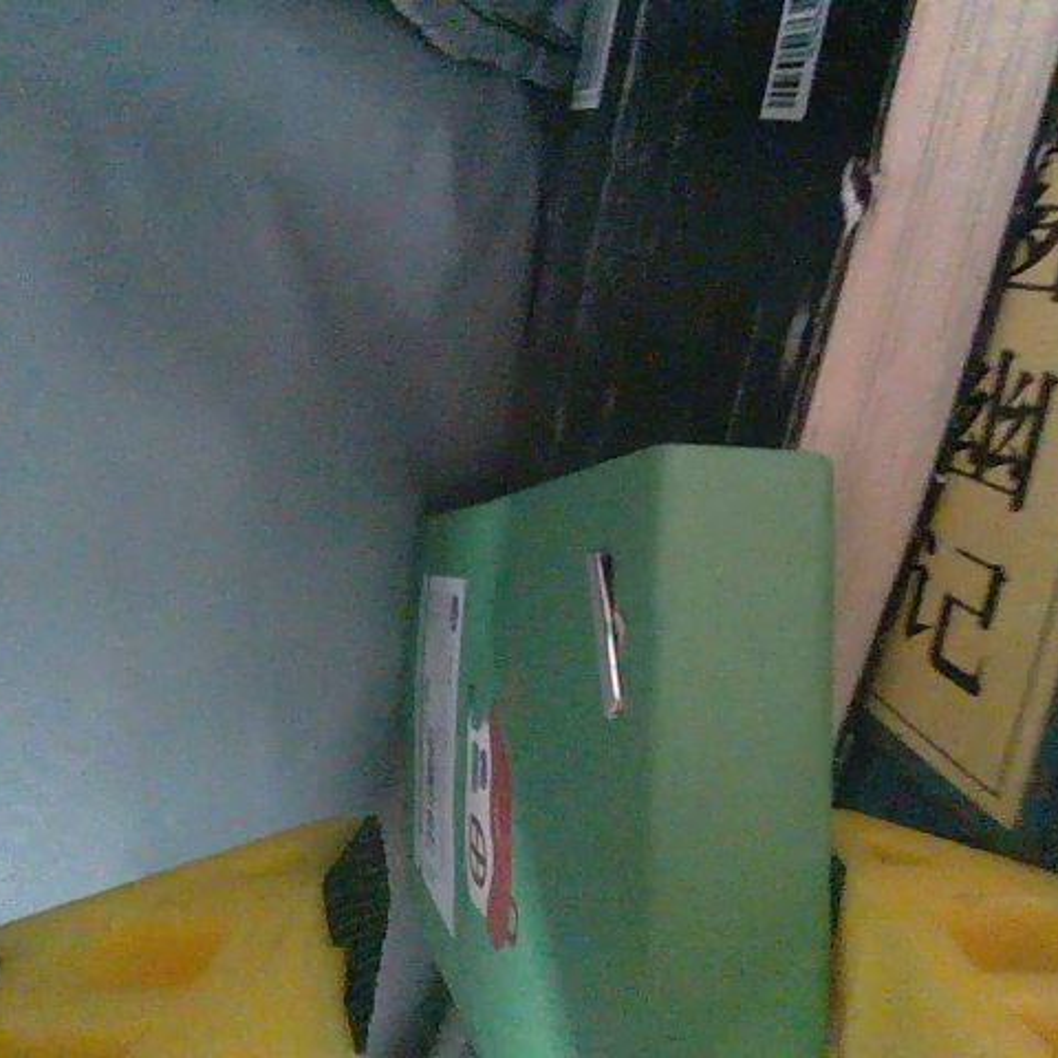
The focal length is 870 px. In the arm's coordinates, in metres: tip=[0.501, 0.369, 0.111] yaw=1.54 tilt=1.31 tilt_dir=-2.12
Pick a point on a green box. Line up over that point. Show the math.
Green box: pixel (653, 728)
Where the gripper would land: (582, 859)
Offset right in the image ≈ 0.023 m
Offset up in the image ≈ 0.018 m
Image right, in the arm's axes = (cos(yaw), sin(yaw)) = (cos(1.54), sin(1.54)) = (0.031, 1.000)
Image up, in the arm's axes = (-sin(yaw), cos(yaw)) = (-1.000, 0.031)
Move = offset right × image right + offset up × image up = 0.023 × (0.031, 1.000) + 0.018 × (-1.000, 0.031) = (-0.017, 0.024) m
New position = tip + move = (0.501, 0.369) + (-0.017, 0.024) = (0.484, 0.393) m
Length of the move = √((-0.017)² + 0.024²) = 0.029 m
Lined up before the move (within 0.02 m)? 0.029 ≥ 0.02, so no
